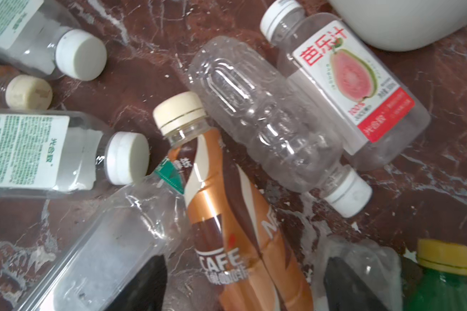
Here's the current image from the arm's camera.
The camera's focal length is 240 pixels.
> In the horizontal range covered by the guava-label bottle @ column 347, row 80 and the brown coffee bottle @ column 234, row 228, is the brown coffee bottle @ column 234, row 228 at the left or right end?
left
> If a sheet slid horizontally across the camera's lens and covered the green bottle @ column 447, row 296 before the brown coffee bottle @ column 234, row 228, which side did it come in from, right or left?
right
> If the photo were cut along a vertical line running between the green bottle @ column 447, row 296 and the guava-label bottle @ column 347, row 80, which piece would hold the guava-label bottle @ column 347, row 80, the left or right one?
left
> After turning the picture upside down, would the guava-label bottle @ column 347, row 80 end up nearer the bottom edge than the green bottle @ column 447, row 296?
yes
